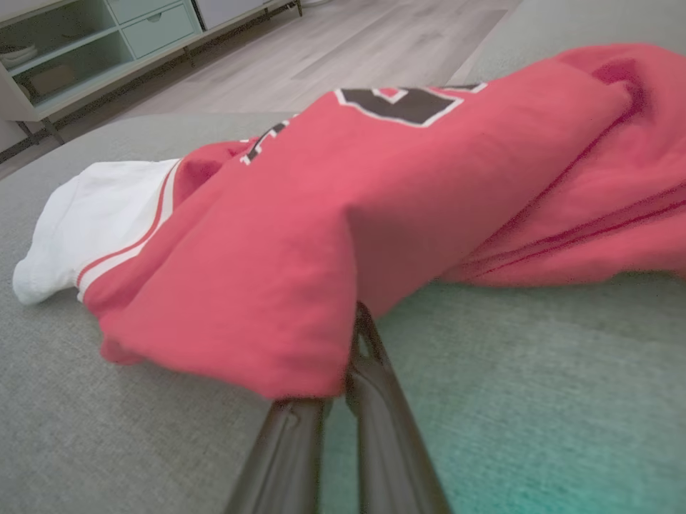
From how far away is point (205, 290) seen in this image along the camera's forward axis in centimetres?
8.6

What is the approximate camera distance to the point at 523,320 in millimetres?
112

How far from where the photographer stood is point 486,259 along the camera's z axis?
0.387ft

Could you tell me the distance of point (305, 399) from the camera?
0.229ft

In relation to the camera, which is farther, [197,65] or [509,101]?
[197,65]

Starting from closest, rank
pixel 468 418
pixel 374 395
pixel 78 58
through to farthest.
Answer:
1. pixel 374 395
2. pixel 468 418
3. pixel 78 58

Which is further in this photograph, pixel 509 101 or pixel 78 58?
pixel 78 58

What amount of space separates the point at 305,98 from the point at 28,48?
1204 mm

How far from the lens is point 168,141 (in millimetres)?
311

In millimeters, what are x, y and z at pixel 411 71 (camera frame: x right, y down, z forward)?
(255, -694, 1380)

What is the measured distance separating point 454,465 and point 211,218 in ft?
0.308

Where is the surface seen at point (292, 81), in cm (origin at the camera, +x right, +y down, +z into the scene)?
(-21.7, -74.9, 156.6)

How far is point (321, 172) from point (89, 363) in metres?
0.123

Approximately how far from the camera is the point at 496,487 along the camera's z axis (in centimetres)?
8.1

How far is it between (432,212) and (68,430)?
0.470ft

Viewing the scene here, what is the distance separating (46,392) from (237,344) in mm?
114

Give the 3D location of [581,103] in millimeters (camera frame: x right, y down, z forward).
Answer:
(82, -53, 125)

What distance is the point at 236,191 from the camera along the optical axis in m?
0.104

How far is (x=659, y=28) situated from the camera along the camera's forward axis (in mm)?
345

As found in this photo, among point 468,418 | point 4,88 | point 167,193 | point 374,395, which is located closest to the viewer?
point 374,395

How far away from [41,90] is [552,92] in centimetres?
216.4

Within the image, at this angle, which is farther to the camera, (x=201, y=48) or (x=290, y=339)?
(x=201, y=48)

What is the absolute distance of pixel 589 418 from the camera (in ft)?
0.289
